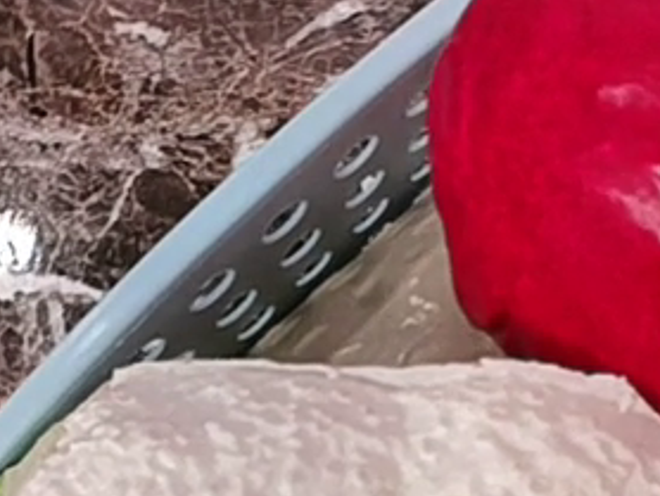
> Depth of the point at column 627, row 145 from the viewer? Round it.
8 centimeters
> Is the point at column 224, row 65 further back in the scene than the point at column 231, row 440?
yes
> The point at column 127, row 136 closer than 10 centimeters to the lens?
no
